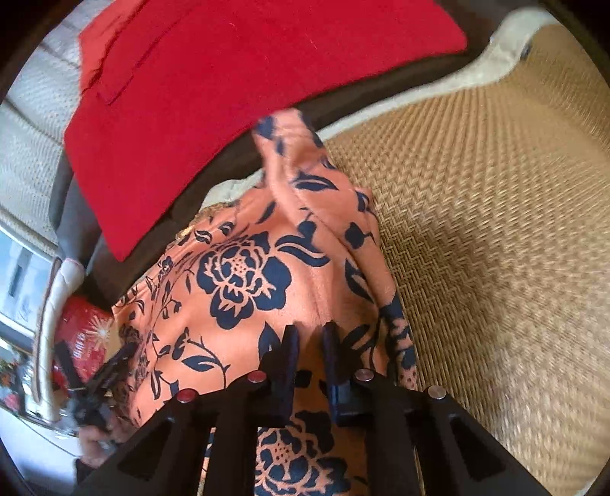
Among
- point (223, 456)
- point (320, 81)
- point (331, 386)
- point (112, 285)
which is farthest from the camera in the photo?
point (112, 285)

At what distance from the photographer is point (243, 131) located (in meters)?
0.303

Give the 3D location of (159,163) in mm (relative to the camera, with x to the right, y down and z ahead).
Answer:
(-271, -190, 343)

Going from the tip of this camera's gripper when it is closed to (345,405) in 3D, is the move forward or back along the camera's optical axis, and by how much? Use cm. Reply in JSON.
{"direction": "back", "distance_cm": 6.1}

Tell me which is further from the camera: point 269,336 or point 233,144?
point 233,144

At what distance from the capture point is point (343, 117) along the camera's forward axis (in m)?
0.278

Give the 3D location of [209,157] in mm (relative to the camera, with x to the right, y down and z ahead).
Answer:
(-157, -176, 331)

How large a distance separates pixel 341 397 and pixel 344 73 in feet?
1.168

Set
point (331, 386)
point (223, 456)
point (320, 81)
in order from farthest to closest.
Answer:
point (320, 81), point (331, 386), point (223, 456)

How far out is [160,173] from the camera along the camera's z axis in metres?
0.354

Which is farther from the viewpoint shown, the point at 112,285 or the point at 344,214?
the point at 112,285

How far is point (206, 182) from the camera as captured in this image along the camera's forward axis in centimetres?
35.9

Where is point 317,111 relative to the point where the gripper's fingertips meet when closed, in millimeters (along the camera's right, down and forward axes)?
(15, -253, 149)

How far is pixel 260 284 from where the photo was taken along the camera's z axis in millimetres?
131

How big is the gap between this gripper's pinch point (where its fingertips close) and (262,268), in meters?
0.044

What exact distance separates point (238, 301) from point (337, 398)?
0.086 metres

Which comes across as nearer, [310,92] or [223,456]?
[223,456]

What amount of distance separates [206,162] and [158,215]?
0.552ft

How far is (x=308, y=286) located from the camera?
0.121 metres

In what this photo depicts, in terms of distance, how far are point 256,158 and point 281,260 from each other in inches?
10.39

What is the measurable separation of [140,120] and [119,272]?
42.3 cm

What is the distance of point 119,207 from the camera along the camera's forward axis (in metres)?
0.406

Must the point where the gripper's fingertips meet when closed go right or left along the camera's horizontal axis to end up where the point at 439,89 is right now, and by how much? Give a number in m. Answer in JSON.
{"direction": "right", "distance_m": 0.166}

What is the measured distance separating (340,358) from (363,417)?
0.028m

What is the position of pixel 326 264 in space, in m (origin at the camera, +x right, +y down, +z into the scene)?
(0.011, -0.001, 0.125)

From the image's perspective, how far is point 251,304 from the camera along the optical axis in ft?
0.431

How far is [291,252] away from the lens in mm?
130
